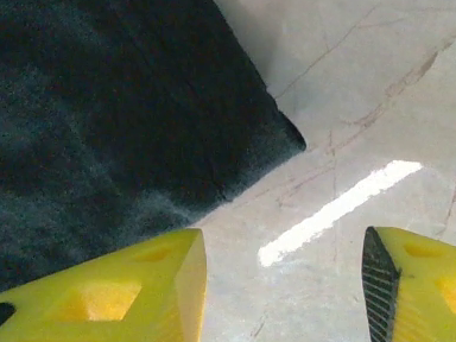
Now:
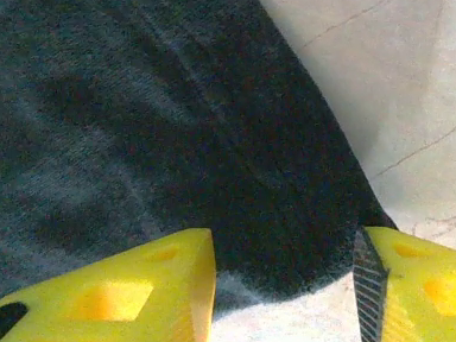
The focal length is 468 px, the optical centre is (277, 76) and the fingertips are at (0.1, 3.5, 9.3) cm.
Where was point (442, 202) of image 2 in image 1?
[350, 104]
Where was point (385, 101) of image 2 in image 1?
[286, 11]
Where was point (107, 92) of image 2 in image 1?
[40, 31]
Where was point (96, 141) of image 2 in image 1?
[34, 81]
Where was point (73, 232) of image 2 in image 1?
[19, 173]
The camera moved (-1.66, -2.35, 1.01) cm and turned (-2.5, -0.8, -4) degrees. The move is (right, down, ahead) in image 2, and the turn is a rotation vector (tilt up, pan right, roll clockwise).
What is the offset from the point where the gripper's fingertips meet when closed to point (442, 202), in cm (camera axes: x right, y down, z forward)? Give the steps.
Same point in image 1: (350, 104)
Lens distortion: small
Without the rotation = (350, 104) rotated by (2.5, 0.8, 4) degrees = (355, 89)
Disparity in y = 89 - 202 = -113 px
Pixels from centre = 89 - 76 = 13 px
Depth = (focal length · move down - pixels from centre · move ahead) / disparity = (468 · (-2.35) - 13 · 1.01) / (-113) = (-1099.8 - 13.13) / (-113) = -1112.93 / (-113) = 9.8 cm
Right of the camera = (x - centre x) · depth / focal length = (442 - 277) · 9.8 / 468 = 3.5 cm
Down from the camera = (y - centre y) · depth / focal length = (202 - 76) · 9.8 / 468 = 2.6 cm
From the fingertips = (right, down, depth) - fingertips = (3.5, 2.6, 9.8) - (0.1, 3.5, 9.3) = (3.4, -0.9, 0.5) cm
Between the fingers? maybe
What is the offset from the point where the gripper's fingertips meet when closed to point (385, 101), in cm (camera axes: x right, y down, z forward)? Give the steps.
Same point in image 1: (286, 11)
Lens distortion: small
Without the rotation = (286, 11) rotated by (2.5, 0.8, 4) degrees = (298, -9)
Disparity in y = -9 - 101 = -110 px
Pixels from centre = -9 - 76 = -85 px
Depth = (focal length · move down - pixels from centre · move ahead) / disparity = (468 · (-2.35) - (-85) · 1.01) / (-110) = (-1099.8 - (-85.85)) / (-110) = -1013.95 / (-110) = 9.2 cm
Right of the camera = (x - centre x) · depth / focal length = (385 - 277) · 9.2 / 468 = 2.1 cm
Down from the camera = (y - centre y) · depth / focal length = (101 - 76) · 9.2 / 468 = 0.5 cm
From the fingertips = (right, down, depth) - fingertips = (2.1, 0.5, 9.2) - (0.1, 3.5, 9.3) = (2.0, -3.0, -0.1) cm
Between the fingers? no
